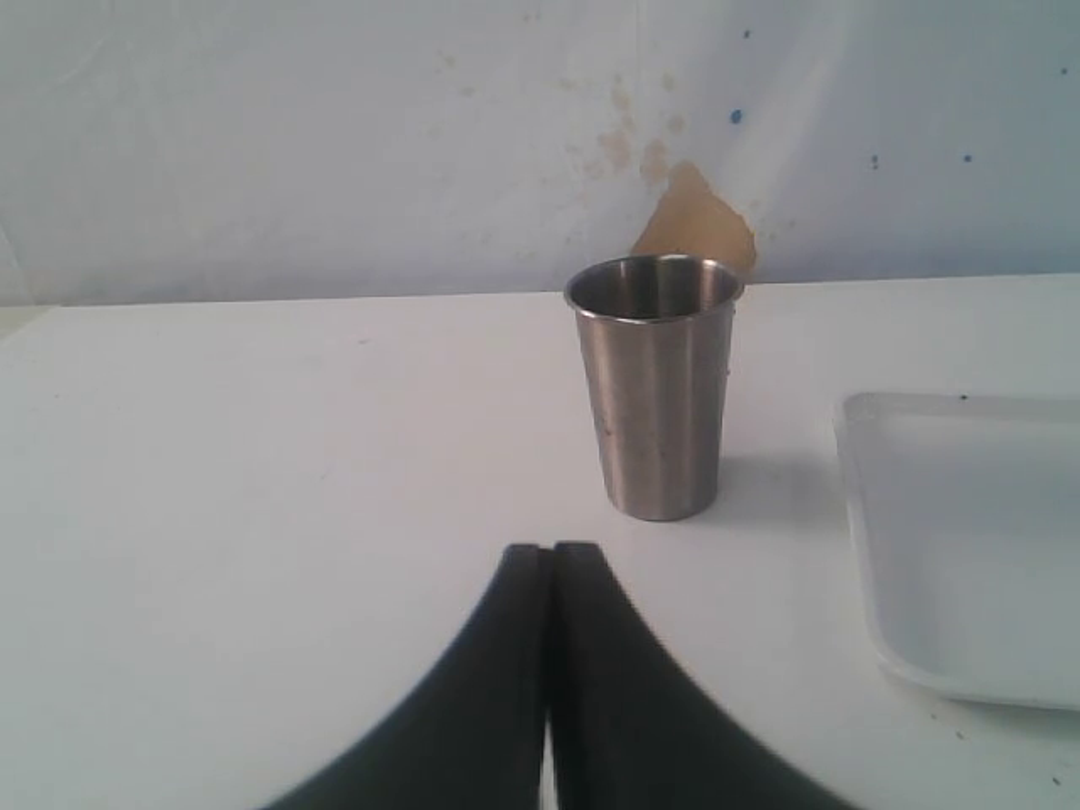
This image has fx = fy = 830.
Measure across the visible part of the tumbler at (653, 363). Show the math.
Actual size ≈ 14.3 cm
Edges: (653, 255), (653, 520)
Size in the image = 520 − 255 = 265 px
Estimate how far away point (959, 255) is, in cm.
72.2
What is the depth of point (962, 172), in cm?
69.0
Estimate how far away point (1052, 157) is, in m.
0.675
